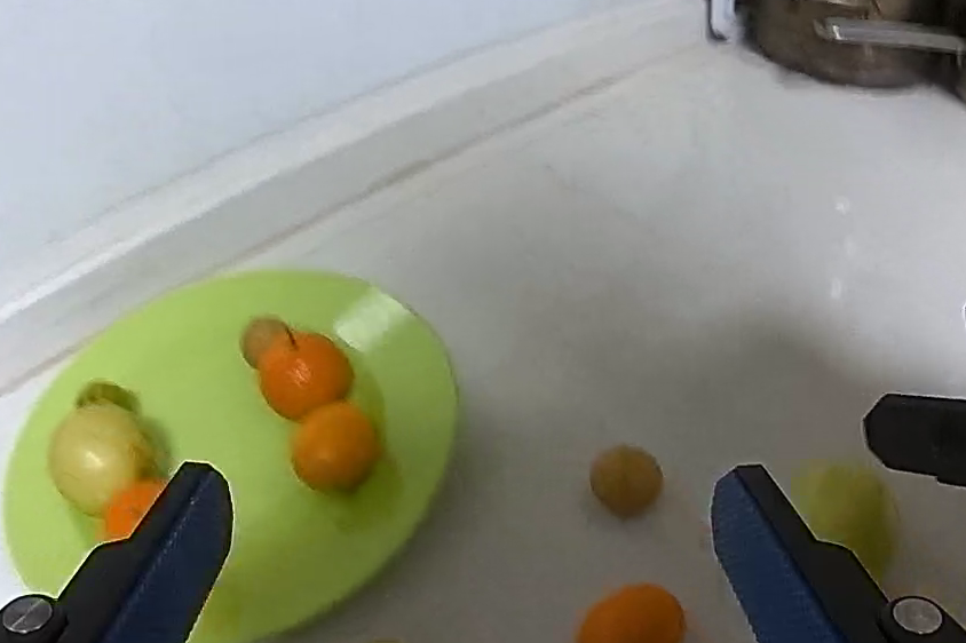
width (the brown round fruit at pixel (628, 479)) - 0.03 metres
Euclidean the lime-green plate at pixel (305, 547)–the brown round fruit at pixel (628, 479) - 0.13 metres
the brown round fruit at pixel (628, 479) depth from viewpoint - 0.25 metres
